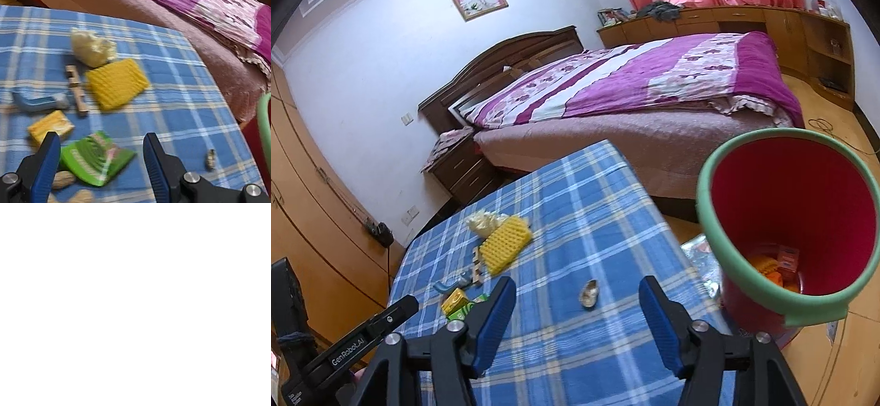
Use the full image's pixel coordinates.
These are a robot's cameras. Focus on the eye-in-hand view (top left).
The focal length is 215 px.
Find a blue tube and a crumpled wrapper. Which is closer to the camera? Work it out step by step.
Blue tube: pixel (41, 102), depth ~ 23.4 cm
Crumpled wrapper: pixel (91, 47), depth ~ 28.4 cm
Compare the depths: 23.4 < 28.4
Closer: blue tube
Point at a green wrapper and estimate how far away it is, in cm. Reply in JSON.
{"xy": [96, 159], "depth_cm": 20.9}
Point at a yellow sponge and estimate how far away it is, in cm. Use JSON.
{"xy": [116, 84], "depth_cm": 27.6}
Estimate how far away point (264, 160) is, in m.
0.265
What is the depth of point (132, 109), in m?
0.277
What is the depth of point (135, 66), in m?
0.304
